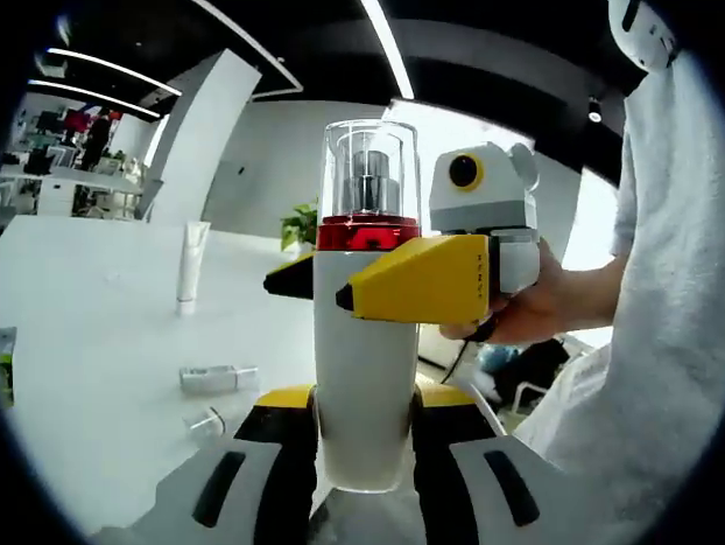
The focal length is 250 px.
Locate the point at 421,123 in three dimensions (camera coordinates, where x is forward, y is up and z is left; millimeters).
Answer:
(2357, 1673, -653)

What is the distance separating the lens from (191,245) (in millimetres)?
360

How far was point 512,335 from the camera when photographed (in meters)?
0.168

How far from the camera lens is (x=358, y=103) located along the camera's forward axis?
8.339 feet

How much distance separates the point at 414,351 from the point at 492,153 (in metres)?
0.134

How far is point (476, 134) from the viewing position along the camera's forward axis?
7.151ft

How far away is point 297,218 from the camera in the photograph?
110.3 centimetres

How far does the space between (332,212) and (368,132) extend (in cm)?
3.1

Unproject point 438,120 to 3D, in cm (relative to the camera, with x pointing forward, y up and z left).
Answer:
(229.7, 169.5, -84.6)

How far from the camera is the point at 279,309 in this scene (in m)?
0.609

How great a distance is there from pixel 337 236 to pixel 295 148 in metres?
3.187

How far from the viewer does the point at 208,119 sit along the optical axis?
6.543ft

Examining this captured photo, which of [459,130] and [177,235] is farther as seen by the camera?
[459,130]

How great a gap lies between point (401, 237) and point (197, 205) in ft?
10.531

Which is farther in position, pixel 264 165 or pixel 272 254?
pixel 264 165

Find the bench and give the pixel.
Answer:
[96,377]

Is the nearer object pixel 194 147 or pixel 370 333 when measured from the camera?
pixel 370 333

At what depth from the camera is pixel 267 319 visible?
1.754ft
